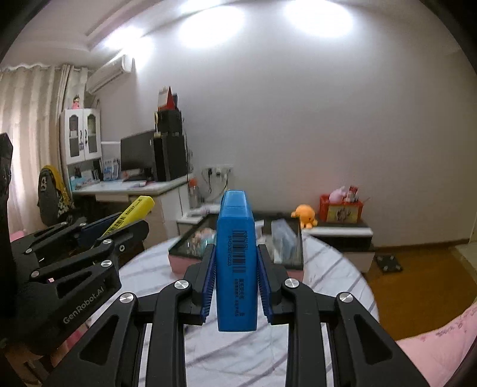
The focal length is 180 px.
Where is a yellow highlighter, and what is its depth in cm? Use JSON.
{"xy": [143, 204], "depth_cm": 15.0}
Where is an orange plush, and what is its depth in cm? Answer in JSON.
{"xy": [303, 211], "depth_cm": 118.9}
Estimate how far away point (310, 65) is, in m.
1.06
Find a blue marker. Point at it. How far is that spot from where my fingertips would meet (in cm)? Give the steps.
Where the fingertips would meet: at (236, 254), depth ~ 12.9 cm
Blue marker: at (235, 280), depth ~ 9.9 cm
Forward = object depth - fingertip depth = 9.9 - 12.9 = -3.0 cm
Right of the fingertips ~ 0.0 cm
Down from the fingertips ~ 0.7 cm
Straight-line distance = sqrt(forward**2 + right**2 + down**2) = sqrt((-3.0)**2 + 0.0**2 + 0.7**2) = 3.1 cm
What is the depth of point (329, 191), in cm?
135.8
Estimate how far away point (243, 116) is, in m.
1.36
